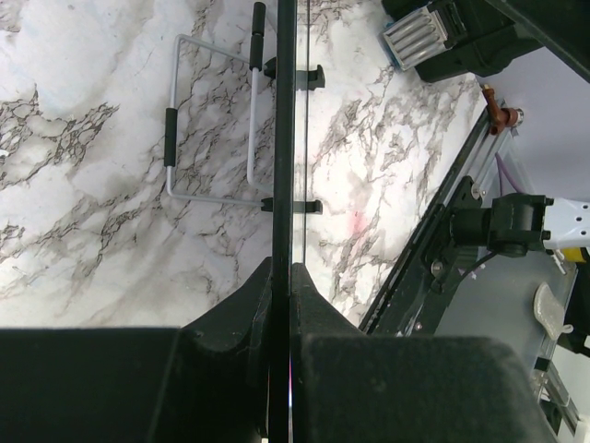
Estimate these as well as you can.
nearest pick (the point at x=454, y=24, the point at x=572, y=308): point at x=454, y=24
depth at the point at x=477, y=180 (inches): 26.3
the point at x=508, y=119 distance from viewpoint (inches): 27.5
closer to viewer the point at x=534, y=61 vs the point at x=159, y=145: point at x=159, y=145
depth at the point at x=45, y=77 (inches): 10.9
